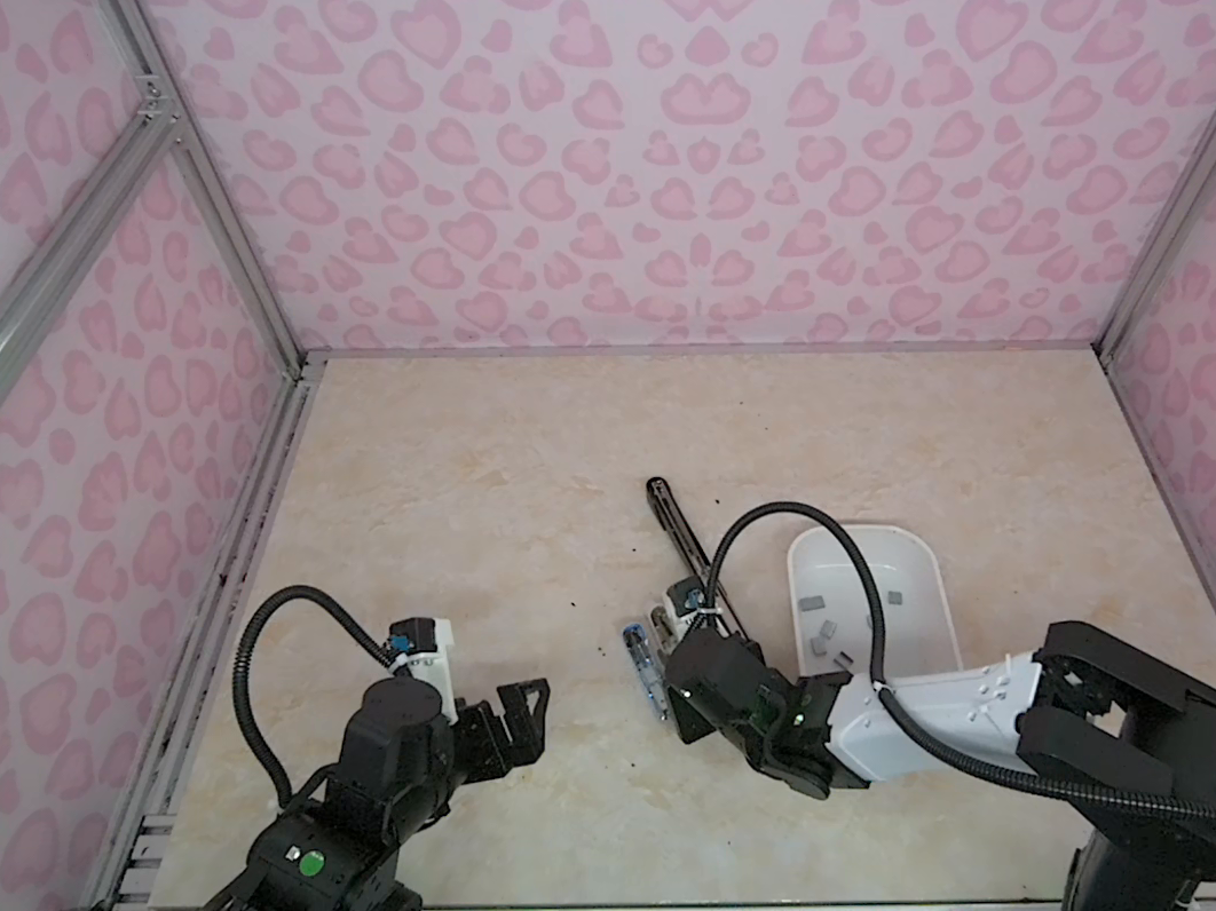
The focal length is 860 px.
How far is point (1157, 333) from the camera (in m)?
1.169
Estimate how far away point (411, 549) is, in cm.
103.0
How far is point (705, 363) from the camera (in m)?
1.222
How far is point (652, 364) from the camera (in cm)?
122.3
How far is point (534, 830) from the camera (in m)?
0.829
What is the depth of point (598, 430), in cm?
114.5
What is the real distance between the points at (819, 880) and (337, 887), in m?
0.453
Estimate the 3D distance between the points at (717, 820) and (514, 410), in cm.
59.0
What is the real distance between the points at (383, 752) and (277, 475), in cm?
64.7
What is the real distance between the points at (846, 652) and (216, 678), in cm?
69.2
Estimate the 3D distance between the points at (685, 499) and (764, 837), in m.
0.397
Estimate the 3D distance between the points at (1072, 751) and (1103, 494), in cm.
69.8
